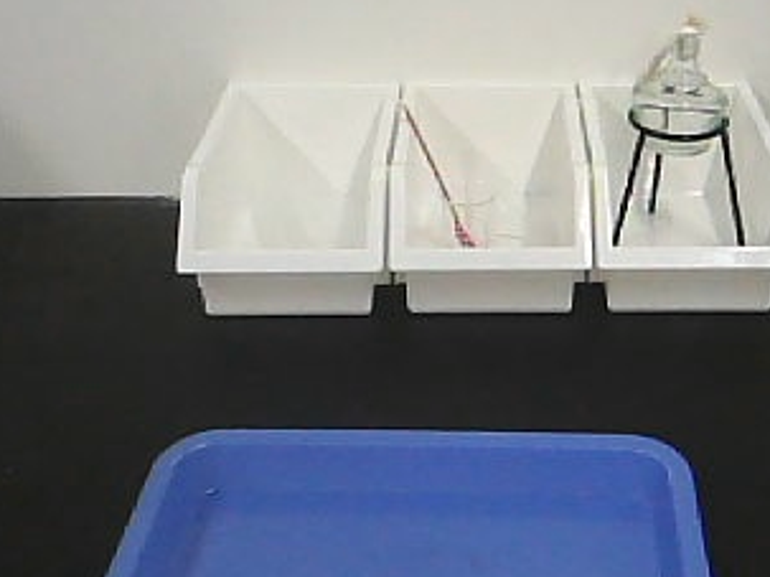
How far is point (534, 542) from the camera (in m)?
0.760
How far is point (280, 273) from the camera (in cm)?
94.4
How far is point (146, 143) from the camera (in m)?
1.140
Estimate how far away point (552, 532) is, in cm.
76.8
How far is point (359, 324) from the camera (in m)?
0.974
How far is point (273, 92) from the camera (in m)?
1.111
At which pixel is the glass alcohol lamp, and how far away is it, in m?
(672, 105), 1.027 m
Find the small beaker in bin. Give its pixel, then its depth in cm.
(461, 217), 107.1 cm
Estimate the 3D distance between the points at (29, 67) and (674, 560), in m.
0.737
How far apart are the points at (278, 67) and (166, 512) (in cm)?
47.9
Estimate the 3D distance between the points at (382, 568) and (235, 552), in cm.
9.0
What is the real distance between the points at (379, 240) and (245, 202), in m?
0.243
